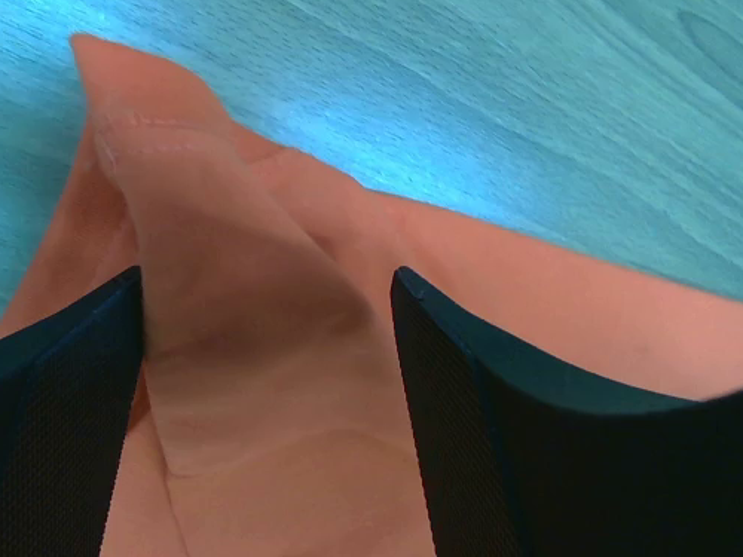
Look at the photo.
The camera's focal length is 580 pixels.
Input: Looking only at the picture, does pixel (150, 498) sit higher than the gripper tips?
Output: No.
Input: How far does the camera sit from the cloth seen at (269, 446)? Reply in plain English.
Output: Roughly 18.1 centimeters from the viewpoint.
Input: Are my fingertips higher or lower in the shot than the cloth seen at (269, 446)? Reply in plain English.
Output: In the shot, the fingertips appear higher than the cloth seen at (269, 446).
